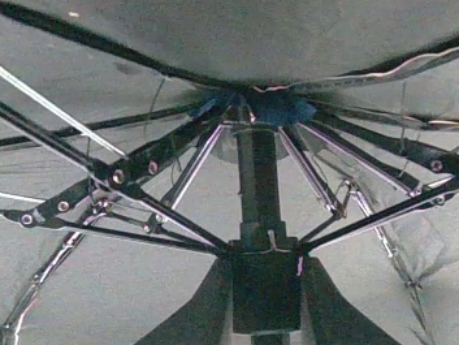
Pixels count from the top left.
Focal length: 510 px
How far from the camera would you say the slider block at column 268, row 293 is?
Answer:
5in
